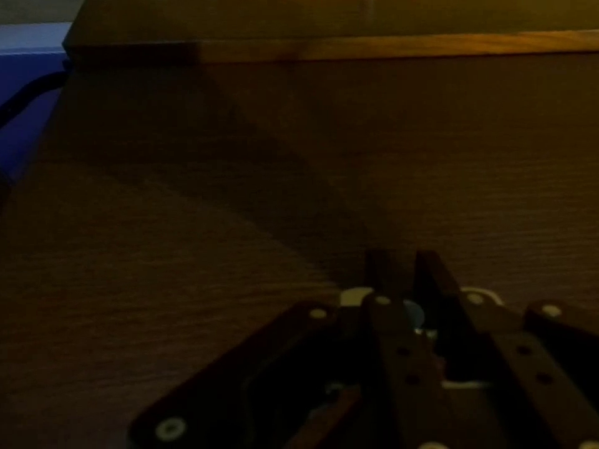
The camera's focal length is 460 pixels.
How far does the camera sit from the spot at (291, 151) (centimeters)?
Looks like 22.6 cm.
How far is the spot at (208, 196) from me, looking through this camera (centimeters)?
Around 21.3 cm.
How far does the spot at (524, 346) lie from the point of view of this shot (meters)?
Somewhere near 0.097 m.
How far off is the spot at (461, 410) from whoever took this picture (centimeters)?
It's 8.6 cm away.
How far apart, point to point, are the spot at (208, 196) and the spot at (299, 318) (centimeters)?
The distance is about 11.0 cm.
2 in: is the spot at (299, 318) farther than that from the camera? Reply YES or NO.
YES
